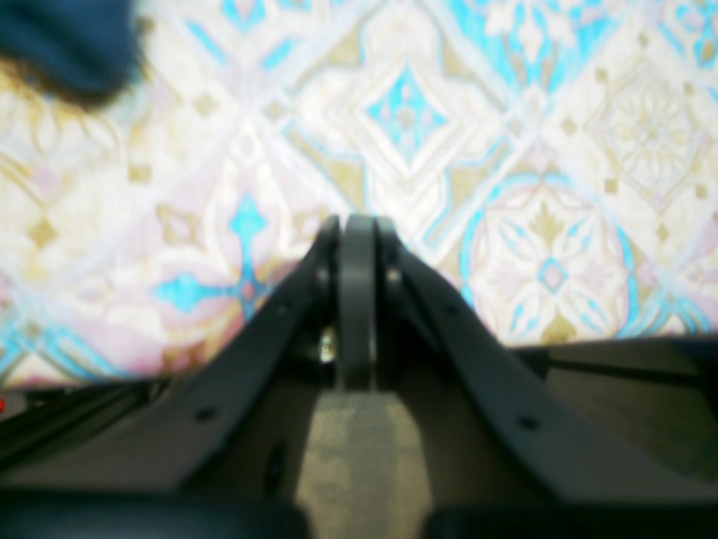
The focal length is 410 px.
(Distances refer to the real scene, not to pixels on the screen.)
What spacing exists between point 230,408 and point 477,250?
130 mm

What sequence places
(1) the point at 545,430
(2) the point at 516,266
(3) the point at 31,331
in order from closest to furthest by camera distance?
(1) the point at 545,430, (3) the point at 31,331, (2) the point at 516,266

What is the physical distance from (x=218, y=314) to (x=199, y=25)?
103 millimetres

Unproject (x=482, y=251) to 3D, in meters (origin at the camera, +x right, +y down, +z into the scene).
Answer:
(0.051, -0.008, 0.168)

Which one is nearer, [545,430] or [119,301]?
[545,430]

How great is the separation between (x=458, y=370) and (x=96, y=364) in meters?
0.12

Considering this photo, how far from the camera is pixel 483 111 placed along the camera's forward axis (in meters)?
0.17

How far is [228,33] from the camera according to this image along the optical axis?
5.85 inches

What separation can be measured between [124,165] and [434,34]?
0.428 feet

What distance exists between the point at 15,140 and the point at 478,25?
0.18 meters

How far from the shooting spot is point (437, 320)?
0.08 m

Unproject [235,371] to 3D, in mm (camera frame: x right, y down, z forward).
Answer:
(-20, 17, 68)

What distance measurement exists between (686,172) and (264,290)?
0.21m

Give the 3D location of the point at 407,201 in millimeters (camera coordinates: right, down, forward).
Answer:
(19, -27, 161)

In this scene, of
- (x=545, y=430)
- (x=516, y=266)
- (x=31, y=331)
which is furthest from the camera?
(x=516, y=266)

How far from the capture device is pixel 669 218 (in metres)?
0.19

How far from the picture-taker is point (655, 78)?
7.87 inches

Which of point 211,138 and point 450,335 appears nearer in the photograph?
point 450,335

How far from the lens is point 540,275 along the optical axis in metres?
0.17

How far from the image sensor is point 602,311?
179 mm

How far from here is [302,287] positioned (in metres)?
0.09

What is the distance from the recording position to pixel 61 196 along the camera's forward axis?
13.2cm

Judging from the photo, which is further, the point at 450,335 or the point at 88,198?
the point at 88,198
